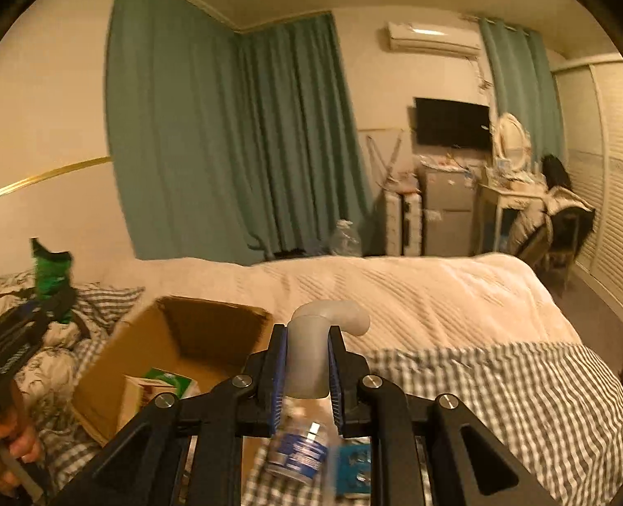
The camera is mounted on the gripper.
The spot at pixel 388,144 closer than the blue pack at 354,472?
No.
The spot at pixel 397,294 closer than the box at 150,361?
No.
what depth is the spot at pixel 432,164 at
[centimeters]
~188.2 centimeters.
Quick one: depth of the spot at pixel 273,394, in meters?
~0.073 meters.
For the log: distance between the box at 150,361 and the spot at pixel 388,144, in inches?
~87.7 inches.
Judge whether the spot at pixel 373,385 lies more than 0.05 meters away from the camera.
Yes.
